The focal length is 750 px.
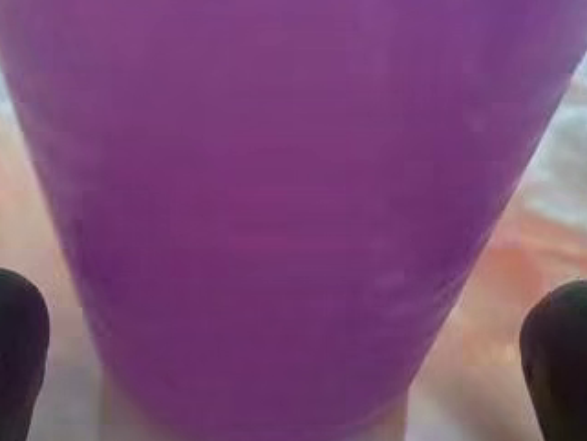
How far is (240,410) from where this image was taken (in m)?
0.102

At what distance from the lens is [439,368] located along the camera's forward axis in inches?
4.97

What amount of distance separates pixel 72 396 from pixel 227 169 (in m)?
0.067

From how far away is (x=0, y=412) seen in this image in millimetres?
77

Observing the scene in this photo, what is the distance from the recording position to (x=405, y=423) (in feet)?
0.383

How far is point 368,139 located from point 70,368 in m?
0.075

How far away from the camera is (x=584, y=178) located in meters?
0.180

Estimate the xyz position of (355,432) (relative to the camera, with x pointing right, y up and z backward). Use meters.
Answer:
(0.009, -0.033, -0.114)

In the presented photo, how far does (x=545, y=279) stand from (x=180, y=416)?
80mm

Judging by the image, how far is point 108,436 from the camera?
4.29 inches

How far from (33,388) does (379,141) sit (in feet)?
0.181

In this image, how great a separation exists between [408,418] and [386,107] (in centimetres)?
6.8

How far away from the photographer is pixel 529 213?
0.166 meters

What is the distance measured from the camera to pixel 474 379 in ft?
0.410

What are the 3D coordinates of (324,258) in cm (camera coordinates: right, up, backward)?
(0.3, -0.4, -7.5)

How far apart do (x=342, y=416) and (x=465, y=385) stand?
26mm

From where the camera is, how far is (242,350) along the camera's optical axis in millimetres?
91

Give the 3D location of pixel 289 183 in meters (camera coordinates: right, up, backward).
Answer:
(-0.001, 0.003, -0.068)
